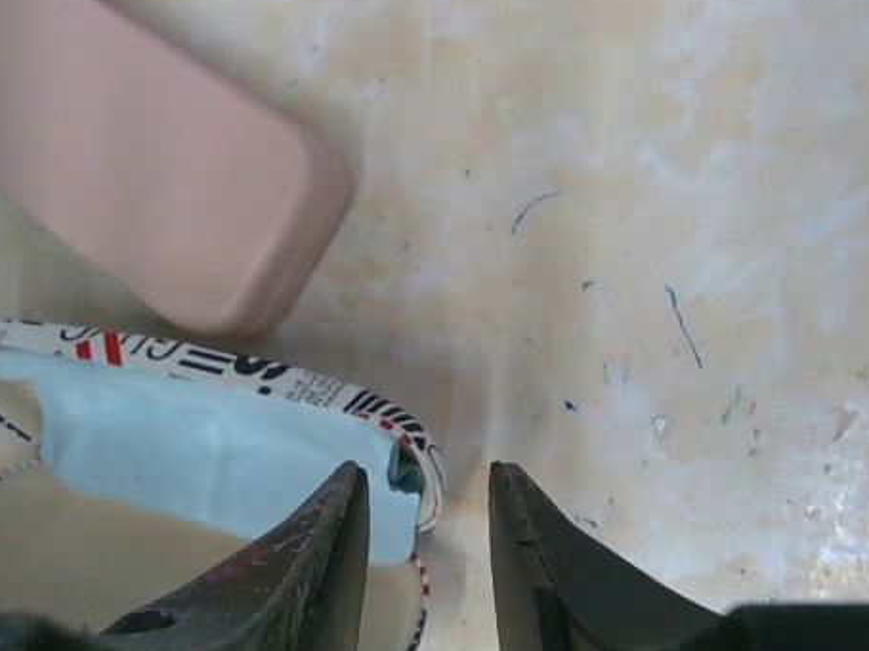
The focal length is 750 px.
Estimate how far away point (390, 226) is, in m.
0.23
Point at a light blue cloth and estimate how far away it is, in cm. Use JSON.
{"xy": [228, 459], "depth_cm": 22.7}
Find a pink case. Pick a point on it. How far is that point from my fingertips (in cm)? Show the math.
Where the fingertips would meet: pixel (431, 476), depth ≈ 14.9 cm
Pink case: pixel (193, 191), depth ≈ 21.5 cm
Forward = object depth − fingertip depth = 21.5 − 14.9 = 6.6 cm
Right of the fingertips ≈ -7.0 cm
Down from the fingertips ≈ -7.3 cm
Straight-line distance = √(forward² + right² + down²) = √(6.6² + (-7.0)² + (-7.3)²) = 12.1 cm
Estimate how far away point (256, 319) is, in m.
0.23
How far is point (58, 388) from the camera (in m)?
0.23
